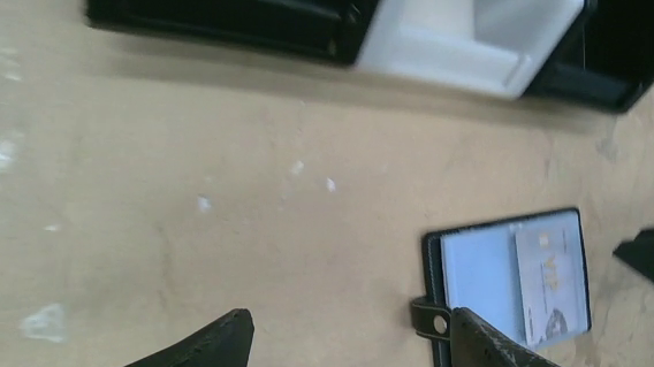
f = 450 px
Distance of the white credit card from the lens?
336 mm
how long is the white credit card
87 mm
